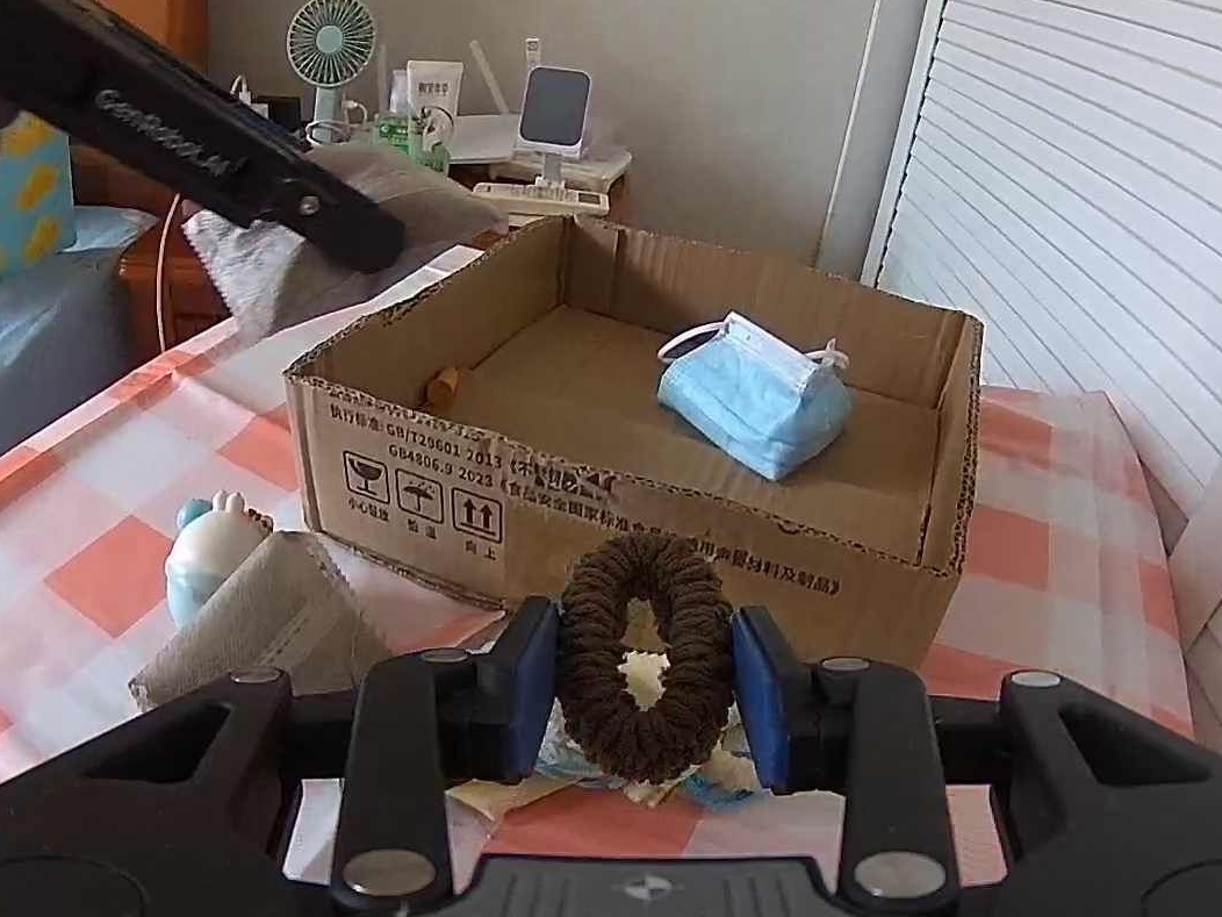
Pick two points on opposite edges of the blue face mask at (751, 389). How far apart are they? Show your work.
True span: about 5.6 cm
Edges: (713, 441), (785, 344)
Apparent span = sqrt((785 - 713)^2 + (441 - 344)^2) = 121 px
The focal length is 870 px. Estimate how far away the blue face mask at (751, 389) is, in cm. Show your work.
Depth = focal length * true span / apparent span = 870 * 5.6 / 121 = 40.3 cm
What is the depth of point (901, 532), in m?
0.370
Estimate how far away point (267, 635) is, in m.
0.259
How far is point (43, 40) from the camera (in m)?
0.121
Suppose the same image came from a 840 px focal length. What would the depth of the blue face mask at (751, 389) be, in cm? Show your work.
Depth = focal length * true span / apparent span = 840 * 5.6 / 121 = 38.9 cm
